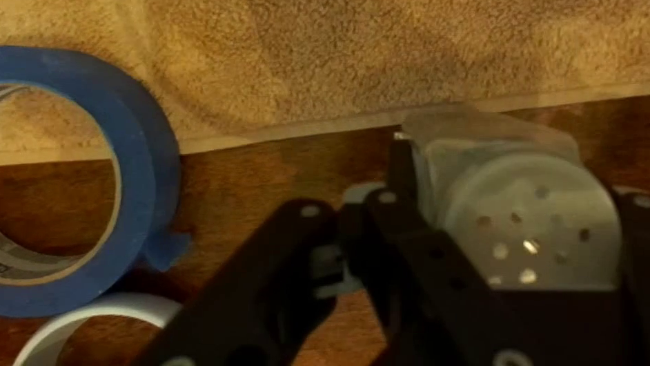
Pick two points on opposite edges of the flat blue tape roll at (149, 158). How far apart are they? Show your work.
True span ≈ 10.3 cm
Opposite edges: (63, 50), (63, 312)
Span in pixels = 312 − 50 = 262 px
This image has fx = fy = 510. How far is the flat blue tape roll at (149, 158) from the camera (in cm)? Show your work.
Distance = focal length × true span ÷ span in pixels = 510 × 10.3 ÷ 262 = 20.0 cm
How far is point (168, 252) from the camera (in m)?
0.210
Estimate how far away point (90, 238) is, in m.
0.225
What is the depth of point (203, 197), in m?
0.225
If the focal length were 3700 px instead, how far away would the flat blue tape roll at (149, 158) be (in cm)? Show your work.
Distance = focal length × true span ÷ span in pixels = 3700 × 10.3 ÷ 262 = 145.5 cm
